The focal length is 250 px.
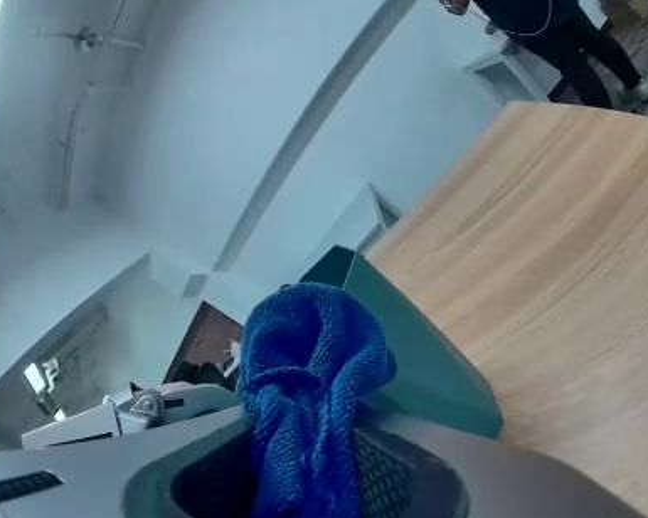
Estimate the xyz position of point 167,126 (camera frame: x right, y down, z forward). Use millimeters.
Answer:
(-1414, -1254, 1992)

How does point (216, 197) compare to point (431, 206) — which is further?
point (216, 197)

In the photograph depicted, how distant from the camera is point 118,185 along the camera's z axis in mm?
2269

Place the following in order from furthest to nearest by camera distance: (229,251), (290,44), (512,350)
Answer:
(229,251), (290,44), (512,350)

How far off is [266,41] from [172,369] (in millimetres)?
4787

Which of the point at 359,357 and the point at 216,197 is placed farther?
the point at 216,197

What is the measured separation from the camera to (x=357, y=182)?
2.189 metres

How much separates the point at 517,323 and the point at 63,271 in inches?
113.73

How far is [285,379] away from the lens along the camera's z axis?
0.087m

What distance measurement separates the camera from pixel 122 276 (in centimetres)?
209.4

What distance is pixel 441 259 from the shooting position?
0.596 metres

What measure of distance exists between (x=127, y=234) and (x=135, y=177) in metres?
0.640

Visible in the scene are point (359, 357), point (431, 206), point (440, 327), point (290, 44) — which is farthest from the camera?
point (290, 44)

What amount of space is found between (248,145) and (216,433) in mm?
2320

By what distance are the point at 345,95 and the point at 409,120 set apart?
540 mm

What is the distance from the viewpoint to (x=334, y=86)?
1.849m

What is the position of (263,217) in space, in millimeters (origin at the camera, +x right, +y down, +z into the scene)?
(-589, -410, 2449)

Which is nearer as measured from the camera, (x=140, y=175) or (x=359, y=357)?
(x=359, y=357)

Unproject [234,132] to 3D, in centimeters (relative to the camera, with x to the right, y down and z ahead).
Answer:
(-74.1, -109.8, 200.1)

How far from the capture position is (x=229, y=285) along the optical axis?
2776mm

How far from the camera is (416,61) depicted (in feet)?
5.504

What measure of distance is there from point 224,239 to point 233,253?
210 mm

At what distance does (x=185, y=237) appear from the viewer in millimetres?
2522
